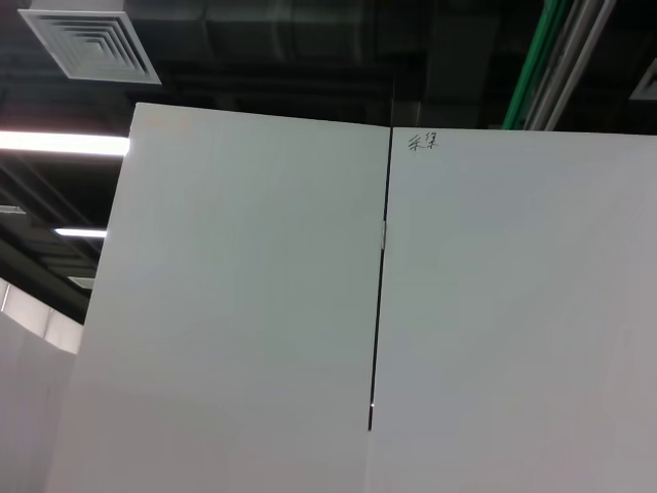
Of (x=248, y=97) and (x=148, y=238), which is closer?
(x=148, y=238)

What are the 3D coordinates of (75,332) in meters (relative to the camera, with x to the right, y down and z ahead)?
(-2.844, 0.920, 6.865)

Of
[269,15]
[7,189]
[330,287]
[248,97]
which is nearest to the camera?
[330,287]

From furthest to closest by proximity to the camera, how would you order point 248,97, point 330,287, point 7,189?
point 7,189 > point 248,97 > point 330,287

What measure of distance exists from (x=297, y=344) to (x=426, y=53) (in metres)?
2.196

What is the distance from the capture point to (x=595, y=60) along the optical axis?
2.689 m

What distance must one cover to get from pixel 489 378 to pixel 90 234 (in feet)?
15.253

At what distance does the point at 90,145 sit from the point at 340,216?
10.677 feet

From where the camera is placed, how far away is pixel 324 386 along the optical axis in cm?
78.5

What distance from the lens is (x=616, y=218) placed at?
85.6cm

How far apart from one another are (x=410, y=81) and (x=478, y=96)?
0.324 m

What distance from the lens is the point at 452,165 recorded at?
2.932ft

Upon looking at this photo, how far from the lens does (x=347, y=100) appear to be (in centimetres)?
318.4

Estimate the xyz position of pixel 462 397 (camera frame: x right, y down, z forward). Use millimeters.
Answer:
(158, 187, 778)

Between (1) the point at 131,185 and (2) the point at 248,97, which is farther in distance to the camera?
(2) the point at 248,97

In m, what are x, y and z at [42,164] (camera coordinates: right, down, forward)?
(-1.951, -0.556, 4.184)

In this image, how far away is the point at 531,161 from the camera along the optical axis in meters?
0.891

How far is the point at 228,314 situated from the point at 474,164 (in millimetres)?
406

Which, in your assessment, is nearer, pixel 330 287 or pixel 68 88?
pixel 330 287

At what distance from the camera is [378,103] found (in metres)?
3.187

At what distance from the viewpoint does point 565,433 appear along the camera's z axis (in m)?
0.759

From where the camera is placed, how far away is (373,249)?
0.851m

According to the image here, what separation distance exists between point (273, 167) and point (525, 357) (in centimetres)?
43.0
